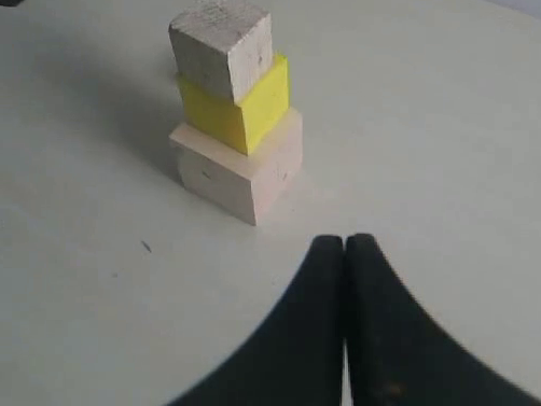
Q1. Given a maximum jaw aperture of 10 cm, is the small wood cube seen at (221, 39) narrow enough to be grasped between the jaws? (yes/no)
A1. Yes

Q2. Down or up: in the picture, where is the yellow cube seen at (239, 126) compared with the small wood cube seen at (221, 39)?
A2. down

